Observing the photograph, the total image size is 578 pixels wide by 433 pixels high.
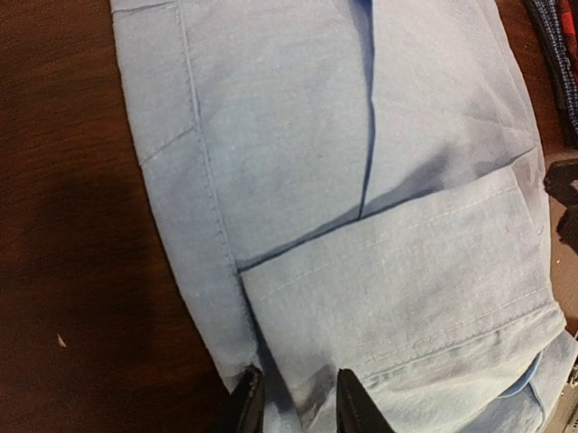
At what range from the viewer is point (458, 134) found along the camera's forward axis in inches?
4.75

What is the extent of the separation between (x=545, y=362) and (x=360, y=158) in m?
0.234

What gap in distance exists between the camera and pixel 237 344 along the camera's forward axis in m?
0.086

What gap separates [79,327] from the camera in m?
0.072

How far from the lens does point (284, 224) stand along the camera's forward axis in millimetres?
90

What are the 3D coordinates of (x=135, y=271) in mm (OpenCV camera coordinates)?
(-47, 13, 80)

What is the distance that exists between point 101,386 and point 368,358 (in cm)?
9.0

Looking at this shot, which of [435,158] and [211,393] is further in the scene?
[435,158]

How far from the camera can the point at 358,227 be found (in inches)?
3.83

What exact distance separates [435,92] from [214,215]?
0.333 ft

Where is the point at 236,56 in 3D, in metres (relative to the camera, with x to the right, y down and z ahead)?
(-0.018, -0.051, 0.081)

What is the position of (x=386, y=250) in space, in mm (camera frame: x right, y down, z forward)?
(30, 8, 99)

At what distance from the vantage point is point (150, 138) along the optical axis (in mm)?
76

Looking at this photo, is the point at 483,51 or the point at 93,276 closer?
the point at 93,276

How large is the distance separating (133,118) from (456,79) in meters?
0.134

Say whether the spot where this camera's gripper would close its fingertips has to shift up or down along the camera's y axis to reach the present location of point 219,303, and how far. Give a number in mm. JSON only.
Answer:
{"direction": "up", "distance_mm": 31}

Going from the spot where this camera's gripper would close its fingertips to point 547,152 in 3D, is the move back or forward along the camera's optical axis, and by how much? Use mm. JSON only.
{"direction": "forward", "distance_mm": 120}

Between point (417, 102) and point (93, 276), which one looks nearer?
point (93, 276)

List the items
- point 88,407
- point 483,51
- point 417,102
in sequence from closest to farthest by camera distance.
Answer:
point 88,407, point 417,102, point 483,51

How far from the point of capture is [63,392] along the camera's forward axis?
0.223ft

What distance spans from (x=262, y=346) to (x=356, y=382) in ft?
0.101

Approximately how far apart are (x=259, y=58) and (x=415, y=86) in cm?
6.2

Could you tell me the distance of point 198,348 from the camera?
8.8 cm

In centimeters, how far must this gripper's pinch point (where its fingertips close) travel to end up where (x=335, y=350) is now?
1.7

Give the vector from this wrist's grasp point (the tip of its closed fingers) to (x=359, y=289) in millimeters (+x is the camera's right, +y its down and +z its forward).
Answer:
(19, -32, 3)

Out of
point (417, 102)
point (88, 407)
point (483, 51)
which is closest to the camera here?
point (88, 407)

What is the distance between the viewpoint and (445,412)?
108 millimetres
